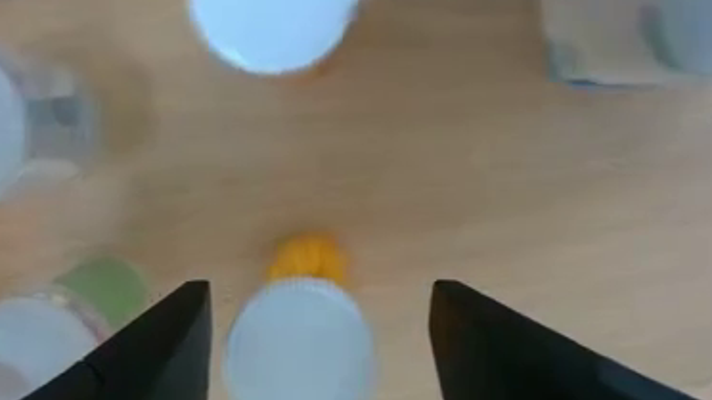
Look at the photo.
### Estimate depth: the white cap at (x=297, y=345).
96 mm

### Which has more distance from the camera: the spot at pixel (x=619, y=155) or the spot at pixel (x=485, y=324)?
The spot at pixel (x=619, y=155)

### Camera-to-spot at pixel (x=510, y=240) range?
172 mm

### Compute the norm of the vector from the spot at pixel (x=510, y=240) to the spot at pixel (x=619, y=155).
35 mm

